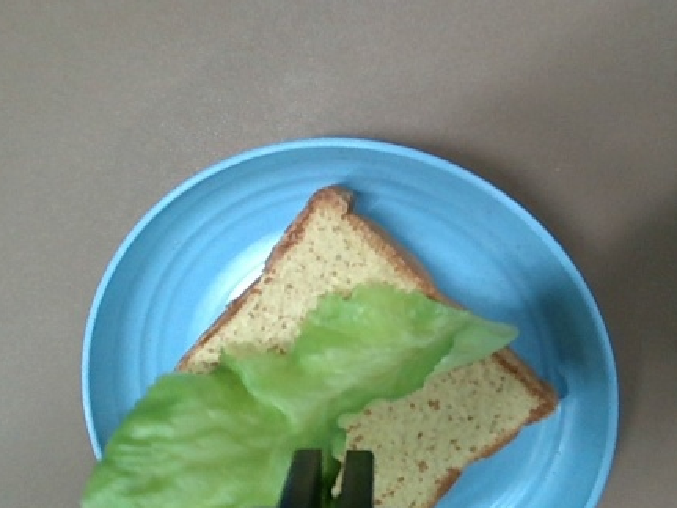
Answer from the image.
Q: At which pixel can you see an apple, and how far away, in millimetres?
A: Not in frame
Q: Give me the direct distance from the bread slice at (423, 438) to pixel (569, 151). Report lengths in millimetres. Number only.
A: 118
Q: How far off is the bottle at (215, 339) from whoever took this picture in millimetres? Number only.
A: Bottle not found
